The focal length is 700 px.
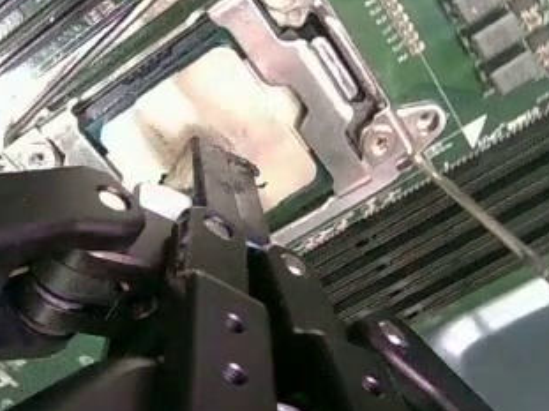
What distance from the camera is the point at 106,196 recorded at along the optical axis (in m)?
0.110

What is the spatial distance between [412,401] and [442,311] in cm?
10.8

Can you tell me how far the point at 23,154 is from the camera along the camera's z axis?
168 mm

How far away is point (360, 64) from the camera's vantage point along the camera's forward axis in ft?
0.544

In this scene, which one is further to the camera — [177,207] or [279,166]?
[279,166]

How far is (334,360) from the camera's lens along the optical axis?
0.099m

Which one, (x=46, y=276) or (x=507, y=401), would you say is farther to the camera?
(x=507, y=401)

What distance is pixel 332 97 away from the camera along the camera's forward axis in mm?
167

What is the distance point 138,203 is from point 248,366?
0.040 m

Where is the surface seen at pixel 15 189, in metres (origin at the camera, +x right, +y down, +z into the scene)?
(-0.037, -0.002, 0.097)

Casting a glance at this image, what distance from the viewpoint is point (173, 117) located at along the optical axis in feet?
0.544

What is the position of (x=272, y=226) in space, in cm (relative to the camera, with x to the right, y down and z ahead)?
(-0.1, 0.6, 19.0)

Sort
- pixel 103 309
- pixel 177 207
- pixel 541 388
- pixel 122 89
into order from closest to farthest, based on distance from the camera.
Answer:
pixel 103 309 → pixel 177 207 → pixel 122 89 → pixel 541 388

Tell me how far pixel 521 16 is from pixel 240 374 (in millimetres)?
126

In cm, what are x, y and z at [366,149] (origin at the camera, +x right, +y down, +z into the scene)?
(2.2, -1.4, 17.8)

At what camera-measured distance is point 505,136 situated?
19.1 cm

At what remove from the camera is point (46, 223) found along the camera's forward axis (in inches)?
3.73

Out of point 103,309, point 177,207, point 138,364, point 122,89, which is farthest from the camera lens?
point 122,89

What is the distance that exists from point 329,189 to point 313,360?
0.089 meters

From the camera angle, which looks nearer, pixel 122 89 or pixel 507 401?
pixel 122 89

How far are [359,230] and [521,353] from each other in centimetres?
5.7

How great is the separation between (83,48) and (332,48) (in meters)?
0.058

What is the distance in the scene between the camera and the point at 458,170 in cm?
19.2
